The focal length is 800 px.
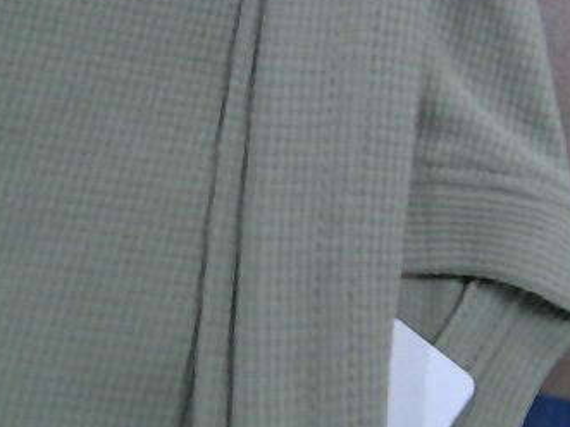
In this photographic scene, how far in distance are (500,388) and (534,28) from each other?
7.6cm

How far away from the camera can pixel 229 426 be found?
0.483 ft

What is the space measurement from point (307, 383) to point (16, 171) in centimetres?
6.8

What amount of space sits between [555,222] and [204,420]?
80 mm

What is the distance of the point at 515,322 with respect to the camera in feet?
0.525

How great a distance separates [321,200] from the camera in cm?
15.5

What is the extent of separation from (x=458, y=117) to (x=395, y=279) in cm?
3.7

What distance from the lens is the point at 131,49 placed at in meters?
0.160

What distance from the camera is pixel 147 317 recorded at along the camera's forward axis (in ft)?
0.499

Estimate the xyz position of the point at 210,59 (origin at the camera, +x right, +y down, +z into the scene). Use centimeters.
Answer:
(-1.5, -3.1, 16.2)

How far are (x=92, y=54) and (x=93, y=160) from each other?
21mm

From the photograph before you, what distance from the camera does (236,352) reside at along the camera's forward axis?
148 mm

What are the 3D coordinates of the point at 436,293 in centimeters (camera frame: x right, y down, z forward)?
(3.1, 1.6, 16.1)

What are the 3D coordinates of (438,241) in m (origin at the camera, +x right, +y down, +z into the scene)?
(0.031, 0.006, 0.159)

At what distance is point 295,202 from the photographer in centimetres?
15.6

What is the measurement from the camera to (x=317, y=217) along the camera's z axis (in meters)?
0.155

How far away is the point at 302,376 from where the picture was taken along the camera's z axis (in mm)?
148
